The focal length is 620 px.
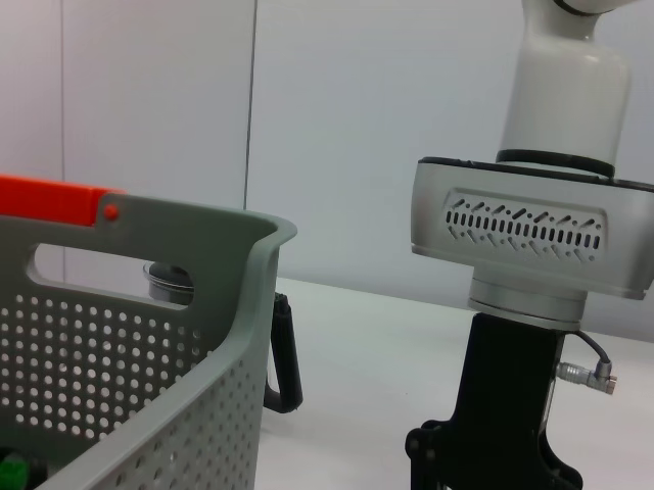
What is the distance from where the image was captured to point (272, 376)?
52.3cm

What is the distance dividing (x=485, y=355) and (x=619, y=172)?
56.5 cm

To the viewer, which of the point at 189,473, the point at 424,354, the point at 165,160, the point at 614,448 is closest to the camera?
the point at 189,473

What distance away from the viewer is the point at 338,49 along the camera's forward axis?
0.826m

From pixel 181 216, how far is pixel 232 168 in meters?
0.543

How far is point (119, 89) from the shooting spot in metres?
0.710

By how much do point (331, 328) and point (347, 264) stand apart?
0.606ft

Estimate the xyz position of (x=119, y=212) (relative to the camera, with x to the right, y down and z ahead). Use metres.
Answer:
(-0.117, -0.021, 0.364)

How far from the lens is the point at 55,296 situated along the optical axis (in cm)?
38.3

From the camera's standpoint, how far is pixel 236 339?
0.252 meters

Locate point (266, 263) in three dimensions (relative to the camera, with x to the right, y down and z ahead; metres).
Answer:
(-0.023, 0.006, 0.259)

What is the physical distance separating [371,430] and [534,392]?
0.222 metres

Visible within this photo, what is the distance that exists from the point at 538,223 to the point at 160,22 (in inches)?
23.58

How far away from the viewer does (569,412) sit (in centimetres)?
56.9

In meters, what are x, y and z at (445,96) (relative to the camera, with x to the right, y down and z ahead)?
(0.161, -0.198, 0.807)

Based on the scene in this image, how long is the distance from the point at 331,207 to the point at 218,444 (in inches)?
25.10

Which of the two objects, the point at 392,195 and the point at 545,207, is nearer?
the point at 545,207

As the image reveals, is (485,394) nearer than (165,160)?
Yes

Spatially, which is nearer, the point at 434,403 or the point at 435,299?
the point at 434,403

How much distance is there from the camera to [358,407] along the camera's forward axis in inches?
21.22

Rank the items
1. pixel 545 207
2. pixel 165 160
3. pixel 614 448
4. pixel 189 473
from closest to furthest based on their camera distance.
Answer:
pixel 189 473 → pixel 545 207 → pixel 614 448 → pixel 165 160

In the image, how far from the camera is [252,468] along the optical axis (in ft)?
1.036

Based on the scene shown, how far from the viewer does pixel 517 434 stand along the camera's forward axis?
0.310 meters
